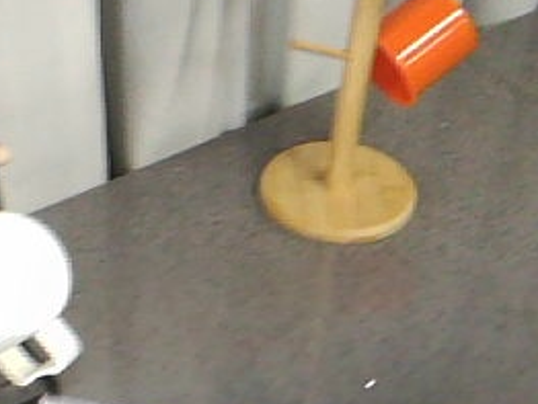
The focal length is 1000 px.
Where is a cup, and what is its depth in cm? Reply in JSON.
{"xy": [426, 33], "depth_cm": 76.8}
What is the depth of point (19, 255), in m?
0.602
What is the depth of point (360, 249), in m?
0.821
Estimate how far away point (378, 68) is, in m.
0.800
